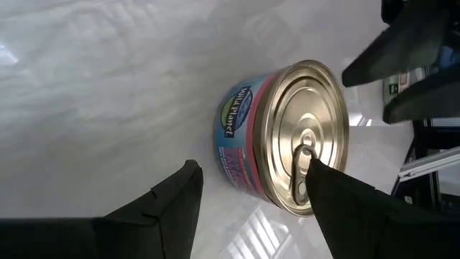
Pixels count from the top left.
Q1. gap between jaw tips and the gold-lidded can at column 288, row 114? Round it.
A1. 0.03 m

